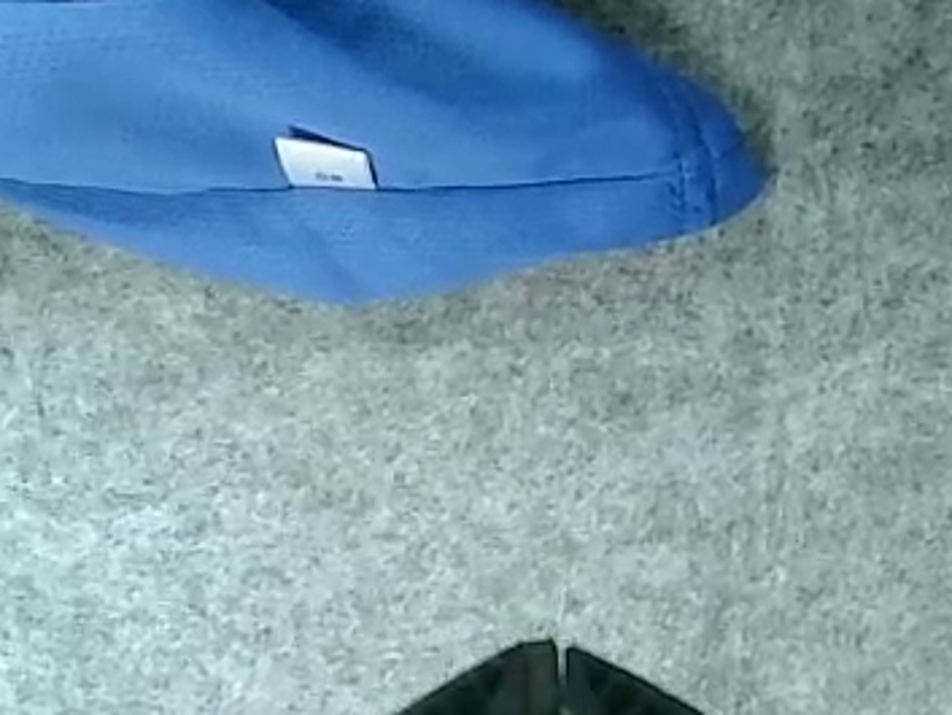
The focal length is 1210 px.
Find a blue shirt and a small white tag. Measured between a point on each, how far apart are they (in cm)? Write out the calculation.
Blue shirt: pixel (314, 60), depth ≈ 17.8 cm
Small white tag: pixel (324, 165), depth ≈ 19.2 cm
Gap in the image plane ≈ 1.2 cm
Depth gap = 19.2 − 17.8 = 1.4 cm
Total distance = √(gap in the image plane² + depth gap²) = √(1.2² + 1.4²) = 1.8 cm
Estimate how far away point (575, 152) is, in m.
0.196
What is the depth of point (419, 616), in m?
0.246
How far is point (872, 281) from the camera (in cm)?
22.0
